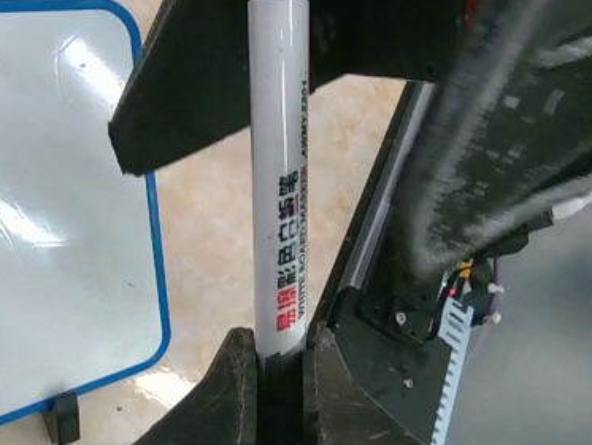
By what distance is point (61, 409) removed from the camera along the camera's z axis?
13.04 inches

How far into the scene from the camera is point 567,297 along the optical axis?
653 millimetres

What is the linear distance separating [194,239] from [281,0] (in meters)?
0.360

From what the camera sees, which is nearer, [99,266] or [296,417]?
[296,417]

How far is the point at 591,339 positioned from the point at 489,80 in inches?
25.55

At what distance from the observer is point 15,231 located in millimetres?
297

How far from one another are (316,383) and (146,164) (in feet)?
0.241

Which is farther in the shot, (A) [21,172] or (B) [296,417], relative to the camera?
(A) [21,172]

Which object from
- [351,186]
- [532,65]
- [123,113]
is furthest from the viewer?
[351,186]

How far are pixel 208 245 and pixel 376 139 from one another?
22.4 centimetres

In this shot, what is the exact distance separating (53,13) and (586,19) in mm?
270

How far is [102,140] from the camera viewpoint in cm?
32.8

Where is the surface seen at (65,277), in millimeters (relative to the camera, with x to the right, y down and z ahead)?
(-121, 29, 321)

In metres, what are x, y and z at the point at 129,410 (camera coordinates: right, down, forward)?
(-0.106, 0.119, 0.384)

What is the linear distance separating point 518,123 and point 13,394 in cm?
31.7

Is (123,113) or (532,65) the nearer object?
(532,65)

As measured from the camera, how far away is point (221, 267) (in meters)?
0.460

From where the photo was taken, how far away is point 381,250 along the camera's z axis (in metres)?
0.537

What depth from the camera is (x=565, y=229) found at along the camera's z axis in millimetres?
698

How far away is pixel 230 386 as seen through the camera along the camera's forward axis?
103 millimetres

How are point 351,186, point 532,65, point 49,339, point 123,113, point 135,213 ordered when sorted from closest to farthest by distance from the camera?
point 532,65 < point 123,113 < point 49,339 < point 135,213 < point 351,186

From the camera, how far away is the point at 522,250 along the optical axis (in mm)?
644

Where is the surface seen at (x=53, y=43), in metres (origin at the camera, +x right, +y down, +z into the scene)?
(-0.117, -0.085, 0.299)
